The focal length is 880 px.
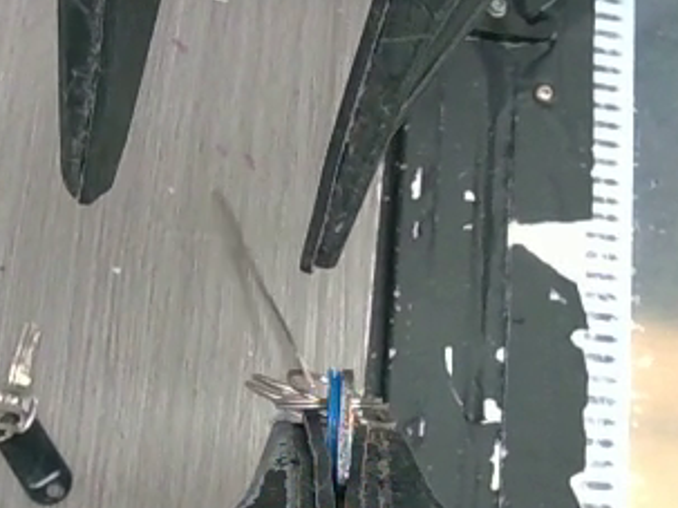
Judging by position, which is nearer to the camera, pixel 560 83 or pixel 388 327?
pixel 388 327

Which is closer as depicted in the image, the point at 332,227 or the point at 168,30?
the point at 332,227

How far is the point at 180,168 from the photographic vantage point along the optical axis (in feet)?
1.49

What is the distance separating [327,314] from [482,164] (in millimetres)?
116

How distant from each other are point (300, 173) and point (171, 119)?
0.07 m

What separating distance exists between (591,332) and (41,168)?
0.956 feet

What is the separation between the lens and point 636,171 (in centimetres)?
48.0

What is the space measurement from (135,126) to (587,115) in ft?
0.79

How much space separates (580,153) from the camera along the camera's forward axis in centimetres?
47.8

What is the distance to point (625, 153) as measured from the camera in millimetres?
482

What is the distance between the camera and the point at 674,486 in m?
0.43

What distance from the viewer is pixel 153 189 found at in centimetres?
45.0

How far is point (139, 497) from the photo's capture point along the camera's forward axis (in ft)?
1.34

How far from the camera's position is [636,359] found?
45.1 centimetres

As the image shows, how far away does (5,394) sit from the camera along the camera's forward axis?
1.357 ft

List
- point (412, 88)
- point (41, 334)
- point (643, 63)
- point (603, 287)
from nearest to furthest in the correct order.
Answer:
point (412, 88)
point (41, 334)
point (603, 287)
point (643, 63)

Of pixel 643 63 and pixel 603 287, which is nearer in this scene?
pixel 603 287

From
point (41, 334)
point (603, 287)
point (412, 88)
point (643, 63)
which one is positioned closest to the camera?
point (412, 88)

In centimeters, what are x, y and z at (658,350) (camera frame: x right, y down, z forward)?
(16.8, 5.1, 45.3)

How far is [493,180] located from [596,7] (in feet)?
0.41

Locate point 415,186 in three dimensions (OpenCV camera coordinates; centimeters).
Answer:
(4.0, -3.4, 46.4)

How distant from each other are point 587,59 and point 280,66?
0.555ft

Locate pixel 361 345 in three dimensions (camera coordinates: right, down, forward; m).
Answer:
(0.011, 0.046, 0.439)
